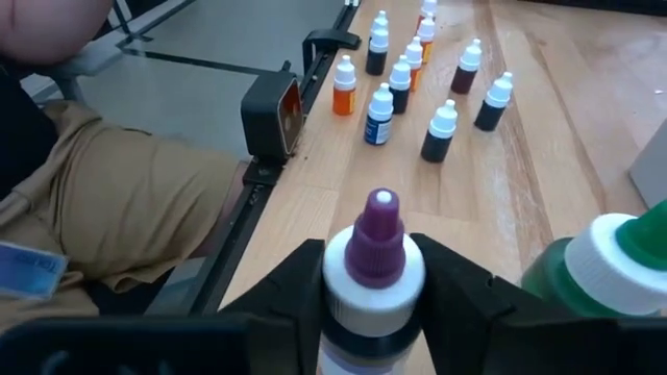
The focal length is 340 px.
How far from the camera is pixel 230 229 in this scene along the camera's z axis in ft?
0.679

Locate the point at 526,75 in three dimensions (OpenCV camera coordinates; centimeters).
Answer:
(20.2, -12.0, 35.4)

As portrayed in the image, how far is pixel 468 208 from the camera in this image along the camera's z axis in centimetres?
22.6

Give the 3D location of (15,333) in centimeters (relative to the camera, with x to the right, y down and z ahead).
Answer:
(-3.4, 1.5, 3.6)

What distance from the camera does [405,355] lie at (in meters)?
0.093

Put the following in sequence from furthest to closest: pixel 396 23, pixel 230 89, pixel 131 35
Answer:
pixel 131 35, pixel 230 89, pixel 396 23

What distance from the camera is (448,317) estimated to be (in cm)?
7.7

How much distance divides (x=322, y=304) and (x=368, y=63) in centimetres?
29.0

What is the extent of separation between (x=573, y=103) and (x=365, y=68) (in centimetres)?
20.3

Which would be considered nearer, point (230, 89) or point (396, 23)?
point (396, 23)

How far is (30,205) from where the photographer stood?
465 millimetres

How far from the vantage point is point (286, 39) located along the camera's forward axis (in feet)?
7.132

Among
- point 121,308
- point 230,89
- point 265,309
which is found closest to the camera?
point 265,309

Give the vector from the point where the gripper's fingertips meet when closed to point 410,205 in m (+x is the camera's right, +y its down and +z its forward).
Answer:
(0.039, -0.007, 0.117)

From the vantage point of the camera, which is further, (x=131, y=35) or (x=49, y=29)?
(x=131, y=35)

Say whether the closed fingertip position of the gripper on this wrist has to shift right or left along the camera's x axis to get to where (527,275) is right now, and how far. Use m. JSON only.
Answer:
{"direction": "right", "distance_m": 0.060}

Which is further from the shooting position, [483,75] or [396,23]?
[396,23]

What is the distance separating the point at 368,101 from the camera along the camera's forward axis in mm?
307

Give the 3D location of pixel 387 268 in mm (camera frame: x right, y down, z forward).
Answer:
(12, 18, 78)

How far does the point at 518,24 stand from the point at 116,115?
1718 millimetres

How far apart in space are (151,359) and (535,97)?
0.374 m

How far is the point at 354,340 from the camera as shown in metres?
0.086

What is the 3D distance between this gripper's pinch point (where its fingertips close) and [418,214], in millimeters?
121

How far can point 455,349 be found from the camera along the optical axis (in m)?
0.074

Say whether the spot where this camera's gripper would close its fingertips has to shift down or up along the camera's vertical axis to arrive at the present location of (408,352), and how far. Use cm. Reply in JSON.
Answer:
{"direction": "down", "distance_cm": 2.7}

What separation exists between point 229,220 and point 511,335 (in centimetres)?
18.4

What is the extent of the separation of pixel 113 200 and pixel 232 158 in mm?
190
